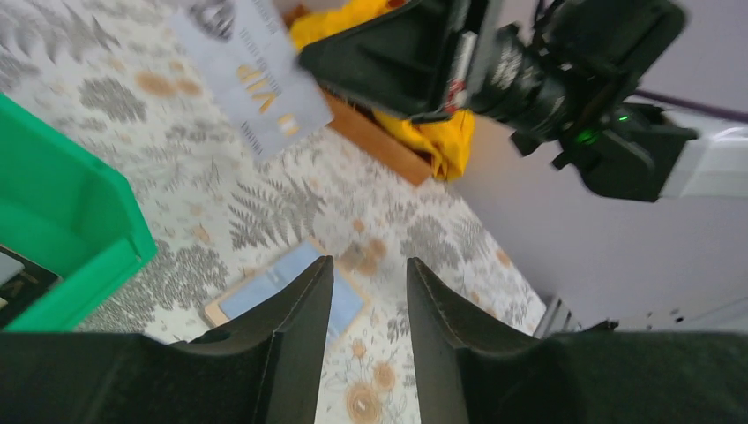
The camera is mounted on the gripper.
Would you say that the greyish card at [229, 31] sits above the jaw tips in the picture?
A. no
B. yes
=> B
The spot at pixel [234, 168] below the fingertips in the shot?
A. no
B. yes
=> A
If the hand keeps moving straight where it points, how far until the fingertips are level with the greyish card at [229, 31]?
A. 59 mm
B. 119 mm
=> B
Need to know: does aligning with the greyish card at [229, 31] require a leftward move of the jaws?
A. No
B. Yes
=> B
